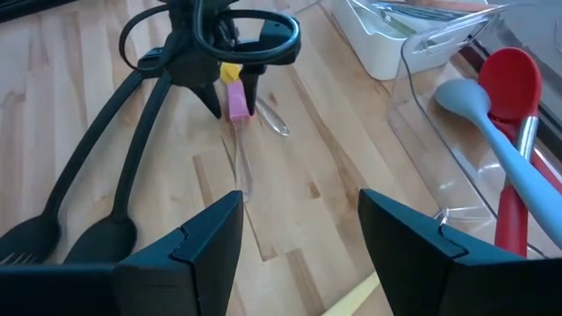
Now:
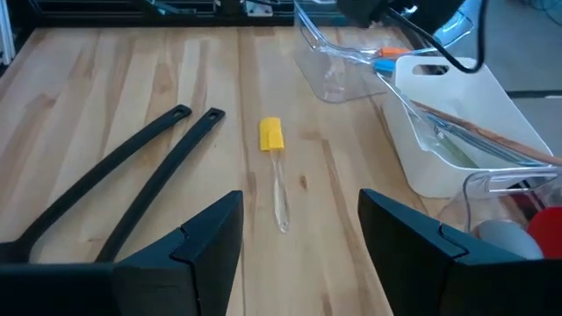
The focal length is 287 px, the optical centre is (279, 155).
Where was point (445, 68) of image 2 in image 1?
out of view
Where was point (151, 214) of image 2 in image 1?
[147, 163]
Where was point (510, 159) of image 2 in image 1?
[450, 19]
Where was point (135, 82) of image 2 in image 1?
[93, 55]
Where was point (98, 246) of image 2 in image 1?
[111, 199]
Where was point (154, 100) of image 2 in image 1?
[116, 66]
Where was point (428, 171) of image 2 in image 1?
[378, 54]
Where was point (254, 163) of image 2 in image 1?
[224, 95]
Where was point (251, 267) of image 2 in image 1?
[244, 179]
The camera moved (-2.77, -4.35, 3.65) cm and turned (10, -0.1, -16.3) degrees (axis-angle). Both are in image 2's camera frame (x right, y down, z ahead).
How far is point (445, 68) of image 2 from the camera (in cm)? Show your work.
In image 1: out of view, so can't triangulate
Depth ≈ 43.6 cm
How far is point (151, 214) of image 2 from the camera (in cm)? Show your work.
In image 1: (147, 163)
Lens distortion: small
With the camera's turn undone = (147, 163) rotated by (-10, 0.1, 16.3) degrees = (142, 175)
Disparity in y = 175 - 214 = -39 px
Pixels from centre = 175 - 155 = 20 px
Depth = (focal length × move down - pixels from centre × move ahead) / disparity = (287 × (-4.35) - 20 × 3.65) / (-39) = (-1248.45 - 73) / (-39) = -1321.45 / (-39) = 33.9 cm
